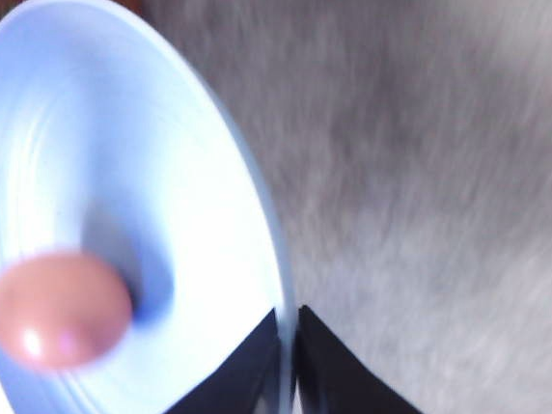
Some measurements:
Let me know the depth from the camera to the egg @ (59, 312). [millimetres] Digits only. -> 162
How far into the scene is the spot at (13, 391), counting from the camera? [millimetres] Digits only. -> 197
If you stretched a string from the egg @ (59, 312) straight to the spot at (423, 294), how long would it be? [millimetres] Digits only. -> 142
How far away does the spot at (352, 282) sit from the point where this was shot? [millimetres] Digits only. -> 202
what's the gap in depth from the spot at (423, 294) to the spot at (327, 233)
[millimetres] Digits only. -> 28
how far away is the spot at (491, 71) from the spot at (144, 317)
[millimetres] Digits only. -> 165
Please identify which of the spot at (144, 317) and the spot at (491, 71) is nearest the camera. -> spot at (491, 71)
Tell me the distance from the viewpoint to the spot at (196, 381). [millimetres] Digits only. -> 160
